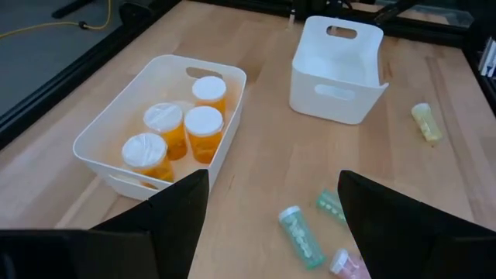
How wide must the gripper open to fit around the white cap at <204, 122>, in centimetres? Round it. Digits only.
4
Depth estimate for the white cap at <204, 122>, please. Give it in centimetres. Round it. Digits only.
29
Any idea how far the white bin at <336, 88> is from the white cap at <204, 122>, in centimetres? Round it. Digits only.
21
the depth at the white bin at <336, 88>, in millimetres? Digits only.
373
